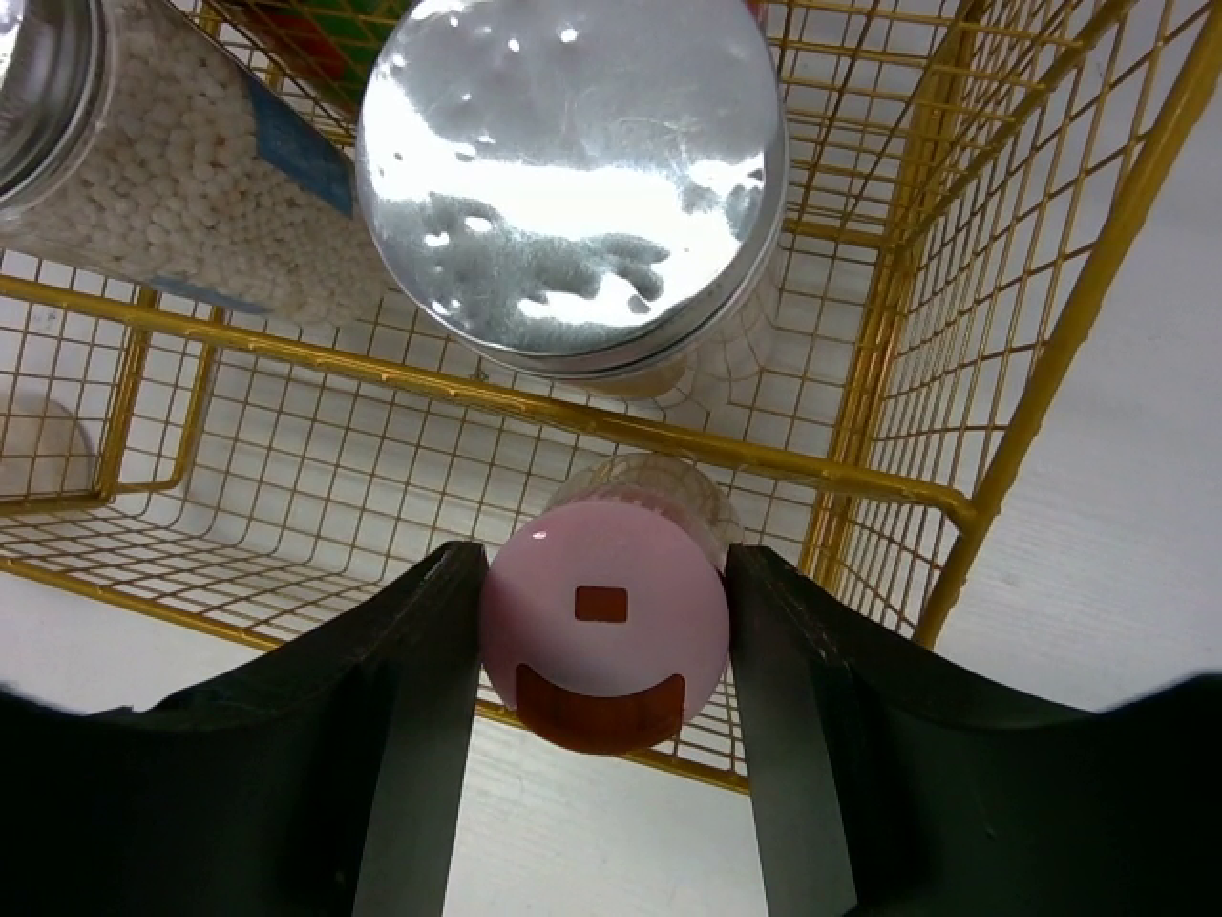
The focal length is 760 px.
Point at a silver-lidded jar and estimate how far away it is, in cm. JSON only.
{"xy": [575, 161], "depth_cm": 9.5}
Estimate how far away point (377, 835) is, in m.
0.083
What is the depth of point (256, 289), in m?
0.198
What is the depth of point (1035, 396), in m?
0.104
